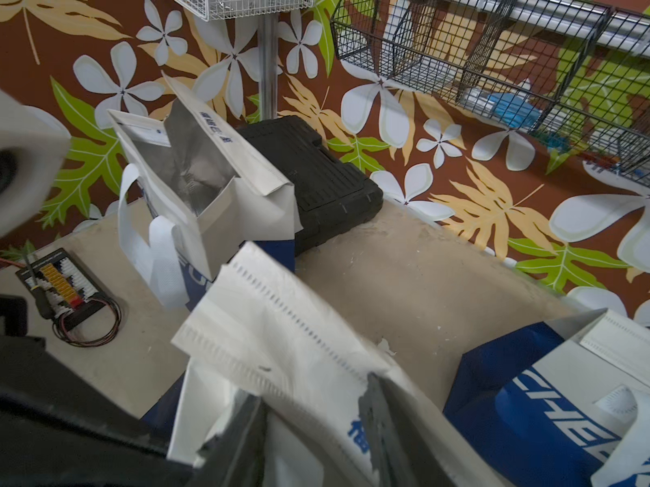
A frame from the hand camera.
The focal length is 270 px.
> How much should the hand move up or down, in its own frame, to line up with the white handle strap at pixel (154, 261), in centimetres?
4.5 cm down
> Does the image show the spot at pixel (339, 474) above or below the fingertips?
Below
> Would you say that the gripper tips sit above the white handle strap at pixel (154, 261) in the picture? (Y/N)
N
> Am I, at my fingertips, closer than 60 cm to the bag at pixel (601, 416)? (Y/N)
Y
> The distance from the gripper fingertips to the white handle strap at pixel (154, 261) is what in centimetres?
Approx. 23.4 cm
